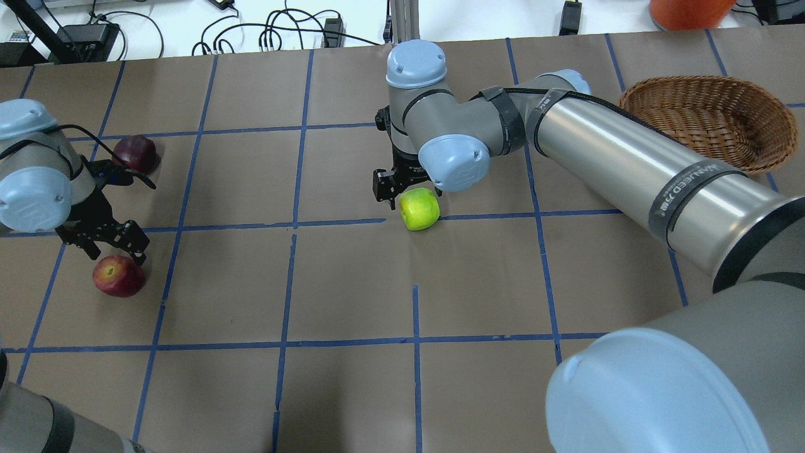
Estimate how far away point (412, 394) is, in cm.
74.7
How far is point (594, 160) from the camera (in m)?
0.420
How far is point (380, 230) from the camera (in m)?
0.876
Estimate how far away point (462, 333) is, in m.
0.786
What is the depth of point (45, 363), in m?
0.801
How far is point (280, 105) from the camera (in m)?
1.027
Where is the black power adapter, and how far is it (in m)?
(86, 42), 1.233 m
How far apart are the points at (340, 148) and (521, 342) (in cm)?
54.3
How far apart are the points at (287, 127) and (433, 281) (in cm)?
48.7
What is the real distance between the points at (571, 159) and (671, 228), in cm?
13.3
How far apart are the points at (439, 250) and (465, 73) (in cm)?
44.9
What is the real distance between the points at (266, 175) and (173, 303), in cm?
31.4
